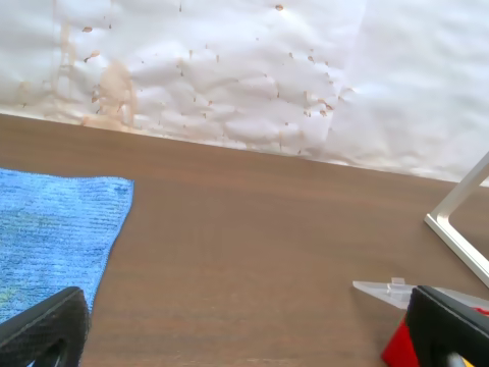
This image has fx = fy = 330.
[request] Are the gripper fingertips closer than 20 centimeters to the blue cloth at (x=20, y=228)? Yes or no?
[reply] No.
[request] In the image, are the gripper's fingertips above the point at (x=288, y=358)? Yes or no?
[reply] Yes.
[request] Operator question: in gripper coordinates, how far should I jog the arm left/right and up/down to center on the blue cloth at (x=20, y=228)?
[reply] Left 23.7 centimeters, then down 11.6 centimeters.
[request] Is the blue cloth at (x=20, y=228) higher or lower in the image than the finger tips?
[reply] Higher.
